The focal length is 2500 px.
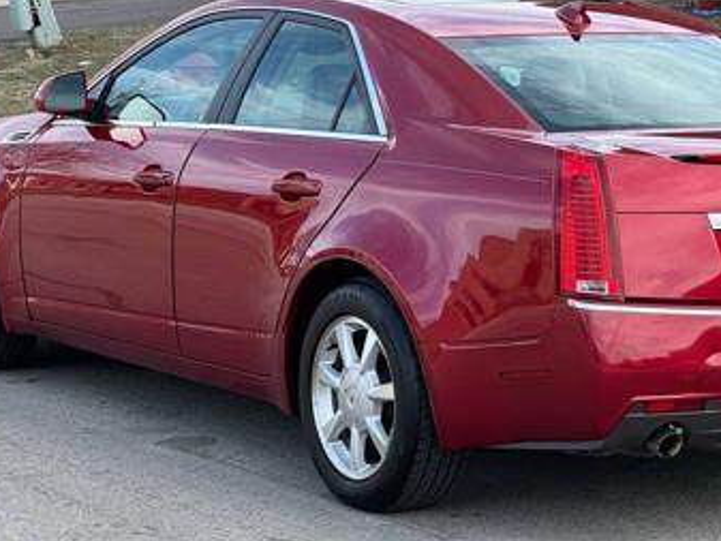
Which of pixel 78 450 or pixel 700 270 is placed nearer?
pixel 700 270

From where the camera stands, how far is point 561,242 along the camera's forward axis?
6868 mm

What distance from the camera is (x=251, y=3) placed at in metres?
8.58

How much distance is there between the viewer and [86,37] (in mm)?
22775

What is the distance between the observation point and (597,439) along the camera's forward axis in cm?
691

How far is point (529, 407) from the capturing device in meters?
6.98

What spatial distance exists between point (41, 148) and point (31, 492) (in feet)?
5.86

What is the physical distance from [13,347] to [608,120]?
3.16 metres

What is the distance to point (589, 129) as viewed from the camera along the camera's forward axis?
7.38 m

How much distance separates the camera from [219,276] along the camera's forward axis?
26.6 ft

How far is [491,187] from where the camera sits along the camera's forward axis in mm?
7104

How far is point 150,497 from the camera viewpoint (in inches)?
307

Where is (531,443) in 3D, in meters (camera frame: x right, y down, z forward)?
(0.48, 0.49, 7.05)

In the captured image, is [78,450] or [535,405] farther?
[78,450]

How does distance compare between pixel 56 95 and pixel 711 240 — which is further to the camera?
pixel 56 95

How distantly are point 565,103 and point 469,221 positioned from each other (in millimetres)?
640

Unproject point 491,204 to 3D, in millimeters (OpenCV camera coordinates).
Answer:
(370, -188, 7070)

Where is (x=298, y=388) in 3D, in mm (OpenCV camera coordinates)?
(-193, 366, 7814)

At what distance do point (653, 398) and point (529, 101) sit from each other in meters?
1.13

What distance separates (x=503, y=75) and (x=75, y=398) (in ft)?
8.26

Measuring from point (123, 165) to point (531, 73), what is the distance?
1.71 metres
